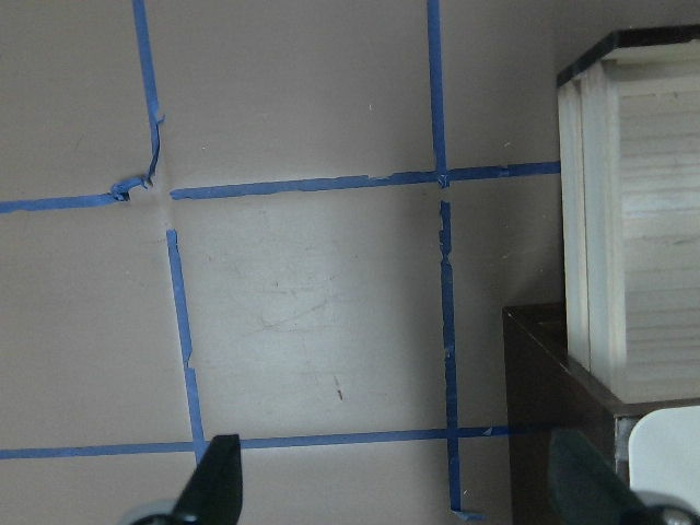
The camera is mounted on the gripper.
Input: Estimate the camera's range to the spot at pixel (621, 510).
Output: Judging by eye, the spot at pixel (621, 510) is 109mm from the camera.
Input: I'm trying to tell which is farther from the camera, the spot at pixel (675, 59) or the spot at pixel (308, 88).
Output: Of the spot at pixel (675, 59) and the spot at pixel (308, 88), the one sitting further away is the spot at pixel (308, 88).
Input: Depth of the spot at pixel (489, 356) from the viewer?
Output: The estimated depth of the spot at pixel (489, 356) from the camera is 455mm.
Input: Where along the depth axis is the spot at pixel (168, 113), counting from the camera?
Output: From the viewpoint of this photo, the spot at pixel (168, 113) is 425mm away.
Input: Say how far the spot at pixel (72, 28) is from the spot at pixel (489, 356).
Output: The spot at pixel (489, 356) lies at a distance from the spot at pixel (72, 28) of about 451mm.
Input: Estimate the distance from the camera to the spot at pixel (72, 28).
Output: The estimated depth of the spot at pixel (72, 28) from the camera is 415mm.
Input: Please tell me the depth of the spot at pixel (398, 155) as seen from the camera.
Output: The camera sees the spot at pixel (398, 155) at a depth of 426mm.
